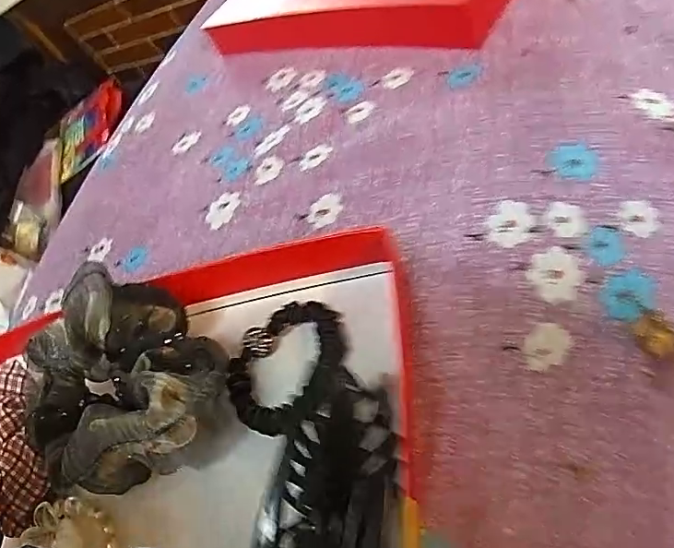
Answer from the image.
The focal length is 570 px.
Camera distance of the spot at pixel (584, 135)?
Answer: 0.267 m.
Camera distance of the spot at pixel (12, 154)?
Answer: 0.946 m.
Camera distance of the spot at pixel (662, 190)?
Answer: 0.231 m.
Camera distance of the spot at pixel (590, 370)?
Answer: 0.197 m.
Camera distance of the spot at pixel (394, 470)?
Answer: 0.171 m.
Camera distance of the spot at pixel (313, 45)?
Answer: 0.408 m.
